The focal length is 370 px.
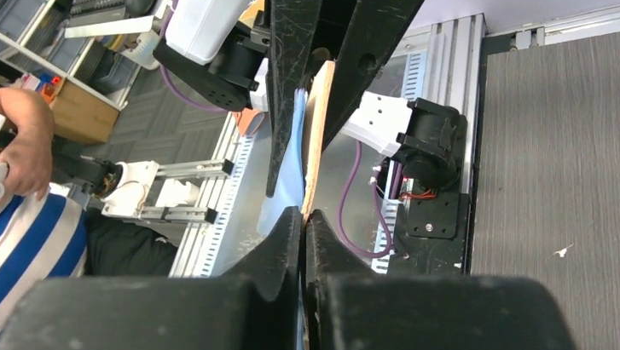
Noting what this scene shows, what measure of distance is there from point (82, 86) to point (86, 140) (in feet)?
1.542

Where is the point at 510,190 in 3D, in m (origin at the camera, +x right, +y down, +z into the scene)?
(0.268, 0.021, 0.492)

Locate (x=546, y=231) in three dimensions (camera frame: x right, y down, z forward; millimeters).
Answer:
(289, 69, 449)

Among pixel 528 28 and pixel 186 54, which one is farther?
pixel 528 28

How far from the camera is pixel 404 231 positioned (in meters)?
0.541

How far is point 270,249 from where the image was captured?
97 mm

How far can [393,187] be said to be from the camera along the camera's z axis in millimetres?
587

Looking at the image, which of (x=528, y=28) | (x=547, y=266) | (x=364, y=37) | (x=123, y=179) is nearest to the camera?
(x=364, y=37)

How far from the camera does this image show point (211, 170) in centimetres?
83.2

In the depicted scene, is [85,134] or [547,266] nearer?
[547,266]

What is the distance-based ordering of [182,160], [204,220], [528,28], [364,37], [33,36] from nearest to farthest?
[364,37] < [528,28] < [204,220] < [182,160] < [33,36]

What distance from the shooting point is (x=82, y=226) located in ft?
3.060

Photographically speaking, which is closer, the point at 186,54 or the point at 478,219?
the point at 186,54

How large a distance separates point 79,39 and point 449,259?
12.239 ft

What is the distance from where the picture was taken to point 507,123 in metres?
0.533

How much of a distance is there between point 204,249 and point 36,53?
3.211 metres

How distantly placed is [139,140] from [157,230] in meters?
2.281

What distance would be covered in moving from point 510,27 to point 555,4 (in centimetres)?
7.2

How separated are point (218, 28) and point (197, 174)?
1.814ft

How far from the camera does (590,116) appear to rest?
0.476m

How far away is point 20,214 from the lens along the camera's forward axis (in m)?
0.811

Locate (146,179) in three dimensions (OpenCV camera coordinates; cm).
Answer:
(-41.6, 1.1, 93.3)

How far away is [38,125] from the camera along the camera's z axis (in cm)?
88.4
